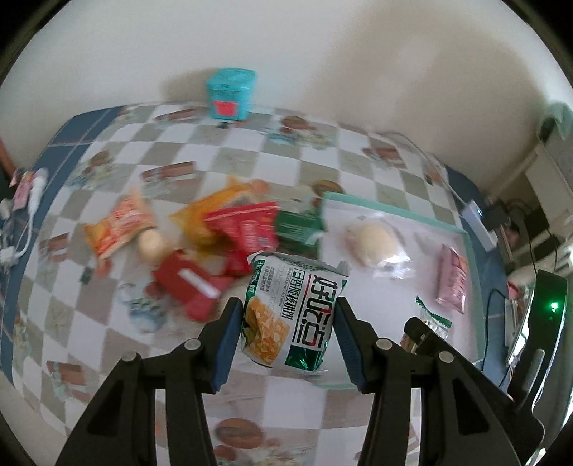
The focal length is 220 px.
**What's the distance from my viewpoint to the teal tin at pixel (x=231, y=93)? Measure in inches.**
It's roughly 12 inches from the lens.

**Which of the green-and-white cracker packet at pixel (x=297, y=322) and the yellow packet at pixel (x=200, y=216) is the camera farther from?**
I think the yellow packet.

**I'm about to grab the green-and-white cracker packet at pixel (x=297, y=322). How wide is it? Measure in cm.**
It's about 5 centimeters across.

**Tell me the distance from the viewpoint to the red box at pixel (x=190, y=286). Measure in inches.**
Depth: 8 inches.

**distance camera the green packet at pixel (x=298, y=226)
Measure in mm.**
230 millimeters or so.

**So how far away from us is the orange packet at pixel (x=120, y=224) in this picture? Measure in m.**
It's 0.21 meters away.

